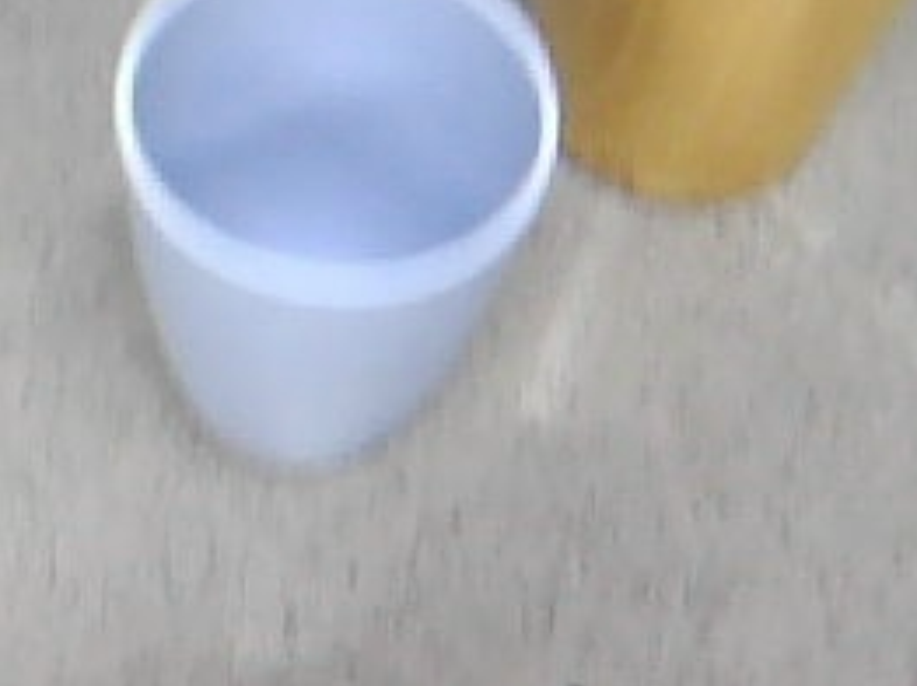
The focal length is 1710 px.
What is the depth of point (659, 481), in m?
0.397
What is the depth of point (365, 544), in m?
0.385
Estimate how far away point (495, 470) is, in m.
0.395
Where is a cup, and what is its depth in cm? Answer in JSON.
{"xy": [337, 99], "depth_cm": 35.2}
